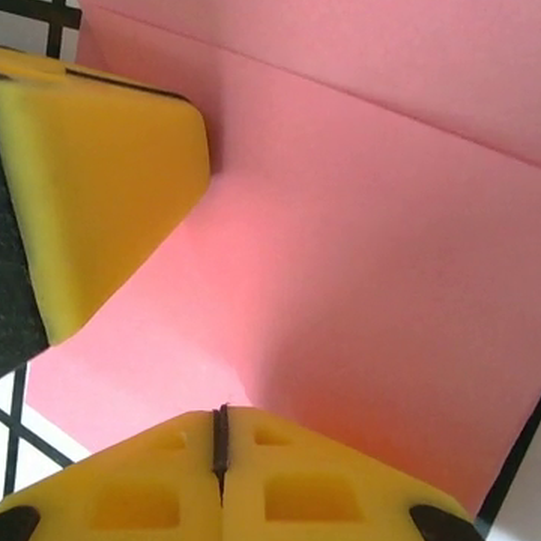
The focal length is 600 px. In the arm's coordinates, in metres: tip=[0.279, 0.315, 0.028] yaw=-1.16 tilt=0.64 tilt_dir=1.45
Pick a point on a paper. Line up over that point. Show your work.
Paper: pixel (389, 248)
Where the gripper would land: (270, 402)
Error right in the picture ≈ 0.021 m
Error up in the picture ≈ 0.030 m
Picture right, in the arm's axes = (cos(yaw), sin(yaw)) = (cos(-1.16), sin(-1.16)) = (0.399, -0.917)
Picture up, in the arm's axes = (-sin(yaw), cos(yaw)) = (0.917, 0.399)
Move = error right × picture right + error up × picture up = 0.021 × (0.399, -0.917) + 0.030 × (0.917, 0.399) = (0.036, -0.007) m
New position = tip + move = (0.279, 0.315) + (0.036, -0.007) = (0.315, 0.308) m
Length of the move = √(0.036² + (-0.007)²) = 0.037 m
Lined up before the move (within 0.02 m)? 0.037 ≥ 0.02, so no
